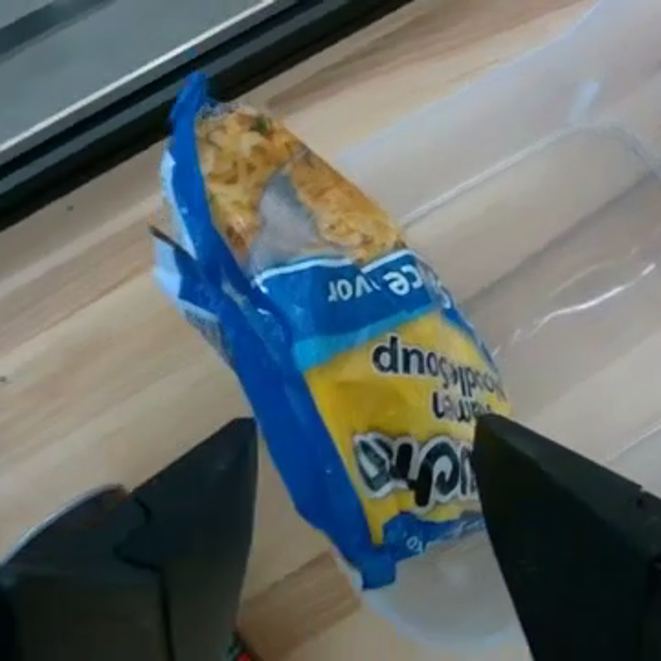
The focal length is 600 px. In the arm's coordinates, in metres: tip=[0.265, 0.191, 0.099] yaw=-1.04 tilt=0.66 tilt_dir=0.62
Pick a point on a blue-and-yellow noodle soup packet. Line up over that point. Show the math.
Blue-and-yellow noodle soup packet: pixel (346, 404)
Going straight down, the gripper lands at: (368, 447)
Offset right in the image ≈ -0.004 m
Offset up in the image ≈ 0.008 m
Image right, in the arm's axes = (cos(yaw), sin(yaw)) = (cos(-1.04), sin(-1.04)) = (0.506, -0.862)
Image up, in the arm's axes = (-sin(yaw), cos(yaw)) = (0.862, 0.506)
Move = offset right × image right + offset up × image up = -0.004 × (0.506, -0.862) + 0.008 × (0.862, 0.506) = (0.005, 0.007) m
Goal = tip + move = (0.265, 0.191) + (0.005, 0.007) = (0.270, 0.198) m
Length of the move = √(0.005² + 0.007²) = 0.009 m
Lined up before the move (within 0.02 m)? 0.009 < 0.02, so yes
